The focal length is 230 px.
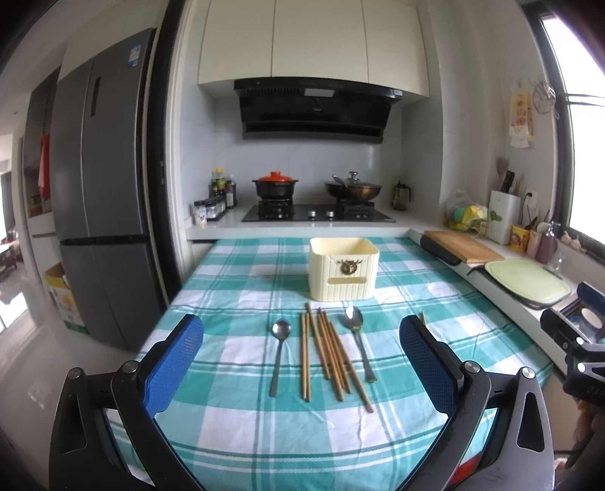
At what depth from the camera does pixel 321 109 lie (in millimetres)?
1167

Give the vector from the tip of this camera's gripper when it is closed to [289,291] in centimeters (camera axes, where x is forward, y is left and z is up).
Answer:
(47.9, 3.0, -7.4)

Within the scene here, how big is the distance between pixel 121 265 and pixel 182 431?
1034mm

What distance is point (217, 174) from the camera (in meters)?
1.319

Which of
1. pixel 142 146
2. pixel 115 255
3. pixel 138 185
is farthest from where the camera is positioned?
pixel 115 255

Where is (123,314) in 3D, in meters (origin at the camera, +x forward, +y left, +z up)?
(1.025, 1.022, -0.373)

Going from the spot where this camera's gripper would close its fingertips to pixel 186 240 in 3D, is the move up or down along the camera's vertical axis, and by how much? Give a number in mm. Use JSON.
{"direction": "up", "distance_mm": 77}

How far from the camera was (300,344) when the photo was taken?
42.3 centimetres

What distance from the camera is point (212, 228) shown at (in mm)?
975

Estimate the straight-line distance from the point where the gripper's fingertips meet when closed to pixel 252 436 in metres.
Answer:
0.247

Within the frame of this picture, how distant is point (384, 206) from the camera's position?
1.522 metres

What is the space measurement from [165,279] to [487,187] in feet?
5.385

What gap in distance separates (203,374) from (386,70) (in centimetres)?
144.8

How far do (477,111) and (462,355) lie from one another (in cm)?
122.1

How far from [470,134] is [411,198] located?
1.919 feet

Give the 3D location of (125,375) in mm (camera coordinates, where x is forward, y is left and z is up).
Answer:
(58, 64, -46)

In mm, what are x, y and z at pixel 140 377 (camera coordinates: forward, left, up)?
(59, 57, -45)

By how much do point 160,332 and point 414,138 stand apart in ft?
5.166

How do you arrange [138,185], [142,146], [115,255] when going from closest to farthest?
[142,146] < [138,185] < [115,255]

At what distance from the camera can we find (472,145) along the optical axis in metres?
0.915

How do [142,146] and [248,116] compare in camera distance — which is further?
[248,116]

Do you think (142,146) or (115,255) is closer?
(142,146)

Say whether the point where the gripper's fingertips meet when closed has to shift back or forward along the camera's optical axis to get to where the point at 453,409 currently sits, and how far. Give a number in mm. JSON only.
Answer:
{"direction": "back", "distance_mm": 75}

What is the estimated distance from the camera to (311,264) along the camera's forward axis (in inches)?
21.99

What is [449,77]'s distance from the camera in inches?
32.00

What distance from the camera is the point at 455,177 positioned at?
1.017m

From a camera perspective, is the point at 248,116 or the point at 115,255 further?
the point at 248,116
